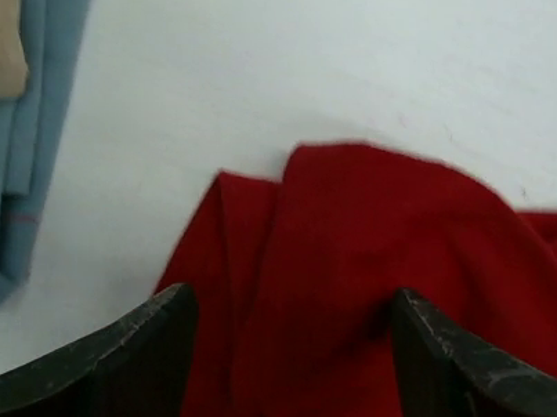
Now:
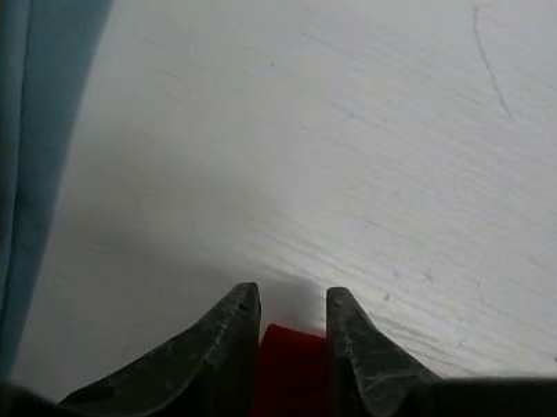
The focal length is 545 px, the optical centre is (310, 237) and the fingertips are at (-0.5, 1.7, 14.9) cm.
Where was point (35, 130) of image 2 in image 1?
[58, 0]
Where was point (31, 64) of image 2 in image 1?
out of view
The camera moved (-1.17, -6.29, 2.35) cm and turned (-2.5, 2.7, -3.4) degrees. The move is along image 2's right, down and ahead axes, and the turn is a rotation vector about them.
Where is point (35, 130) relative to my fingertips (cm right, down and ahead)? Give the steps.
Match in image 1: (58, 0)
Lens distortion: small
Without the rotation = (58, 0) rotated by (2.5, -2.7, 3.4) degrees = (36, -51)
Parallax in y = -51 - 130 = -181 px
Pixels from centre = -51 - 237 = -288 px
Depth = (focal length * move down - pixels from centre * move ahead) / parallax = (545 * (-6.29) - (-288) * 2.35) / (-181) = (-3428.05 - (-676.8)) / (-181) = -2751.25 / (-181) = 15.2 cm
Right of the camera = (x - centre x) * depth / focal length = (35 - 310) * 15.2 / 545 = -7.7 cm
Down from the camera = (y - centre y) * depth / focal length = (130 - 237) * 15.2 / 545 = -3.0 cm
From the fingertips = (right, down, depth) - fingertips = (-7.7, -3.0, 15.2) - (-0.5, 1.7, 14.9) = (-7.2, -4.7, 0.3) cm
Between the fingers? no
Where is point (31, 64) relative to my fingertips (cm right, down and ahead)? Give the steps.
Match in image 1: out of view, so can't triangulate
Depth by eye ≈ 14.9 cm
Right of the camera = (x - centre x) * depth / focal length = (31 - 310) * 14.9 / 545 = -7.6 cm
Down from the camera = (y - centre y) * depth / focal length = (64 - 237) * 14.9 / 545 = -4.7 cm
From the fingertips = (right, down, depth) - fingertips = (-7.6, -4.7, 14.9) - (-0.5, 1.7, 14.9) = (-7.1, -6.4, 0.0) cm
Between the fingers? no
